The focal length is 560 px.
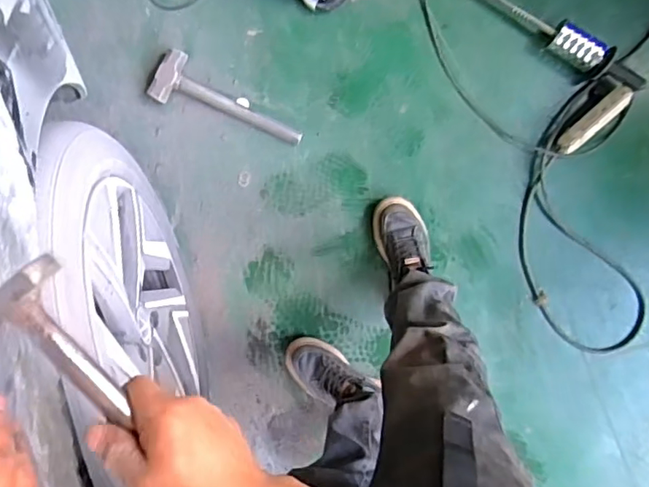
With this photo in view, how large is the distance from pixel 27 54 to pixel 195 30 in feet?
1.923

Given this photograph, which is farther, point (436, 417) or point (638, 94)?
point (638, 94)

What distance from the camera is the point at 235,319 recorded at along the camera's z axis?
1210 millimetres

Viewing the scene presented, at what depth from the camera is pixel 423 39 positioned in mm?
1143

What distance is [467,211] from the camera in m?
1.213

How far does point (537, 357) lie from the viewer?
4.138ft

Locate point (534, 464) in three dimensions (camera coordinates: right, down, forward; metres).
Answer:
(0.473, 0.497, 1.293)

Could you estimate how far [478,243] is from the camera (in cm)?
122.7

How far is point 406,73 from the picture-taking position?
1.156 meters

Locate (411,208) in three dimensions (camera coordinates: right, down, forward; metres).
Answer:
(0.179, -0.074, 1.157)

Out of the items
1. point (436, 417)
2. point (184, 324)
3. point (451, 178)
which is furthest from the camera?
point (451, 178)

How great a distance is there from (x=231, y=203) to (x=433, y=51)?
52.3 cm

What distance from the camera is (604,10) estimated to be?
3.746 ft

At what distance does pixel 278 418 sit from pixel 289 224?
16.97 inches

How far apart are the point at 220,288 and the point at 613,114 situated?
0.881m

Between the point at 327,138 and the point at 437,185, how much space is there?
256mm

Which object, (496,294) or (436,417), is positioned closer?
(436,417)

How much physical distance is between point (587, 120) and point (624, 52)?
164mm

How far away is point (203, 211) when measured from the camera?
118.0cm

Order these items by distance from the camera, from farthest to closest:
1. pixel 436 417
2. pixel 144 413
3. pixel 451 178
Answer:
pixel 451 178 → pixel 436 417 → pixel 144 413

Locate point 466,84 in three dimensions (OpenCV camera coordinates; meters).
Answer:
(0.296, -0.332, 1.167)

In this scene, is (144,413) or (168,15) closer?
(144,413)

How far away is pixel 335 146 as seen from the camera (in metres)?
1.173
